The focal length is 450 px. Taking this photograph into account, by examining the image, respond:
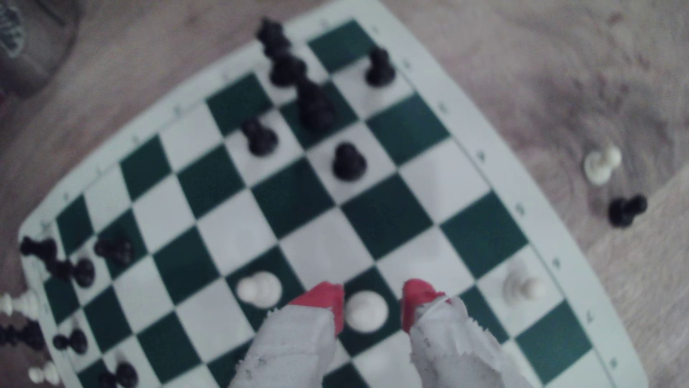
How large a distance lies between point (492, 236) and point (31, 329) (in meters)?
0.330

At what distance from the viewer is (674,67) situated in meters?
0.235

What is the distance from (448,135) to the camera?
238mm

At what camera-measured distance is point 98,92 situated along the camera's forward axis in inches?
10.82

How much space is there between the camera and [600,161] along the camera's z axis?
21.1 centimetres

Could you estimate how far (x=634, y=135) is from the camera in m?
0.227

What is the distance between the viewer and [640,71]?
9.30 inches

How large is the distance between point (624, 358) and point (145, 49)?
0.386 meters

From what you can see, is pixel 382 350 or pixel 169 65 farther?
pixel 169 65

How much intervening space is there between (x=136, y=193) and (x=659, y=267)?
12.98 inches

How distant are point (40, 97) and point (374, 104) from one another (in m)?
0.309

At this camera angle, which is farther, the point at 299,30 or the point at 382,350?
the point at 299,30

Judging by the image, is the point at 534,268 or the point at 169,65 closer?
the point at 534,268

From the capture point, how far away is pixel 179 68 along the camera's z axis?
0.269m

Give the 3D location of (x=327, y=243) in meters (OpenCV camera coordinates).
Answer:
(-0.018, 0.021, 0.230)

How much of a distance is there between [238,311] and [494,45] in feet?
0.713

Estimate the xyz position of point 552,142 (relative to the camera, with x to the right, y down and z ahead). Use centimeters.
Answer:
(10.9, -3.5, 23.2)

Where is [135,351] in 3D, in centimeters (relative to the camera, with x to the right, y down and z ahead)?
(-13.9, 9.1, 22.3)

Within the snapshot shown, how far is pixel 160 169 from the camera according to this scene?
0.252 m

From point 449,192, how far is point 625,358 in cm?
14.7

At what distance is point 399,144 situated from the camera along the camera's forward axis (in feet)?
0.787
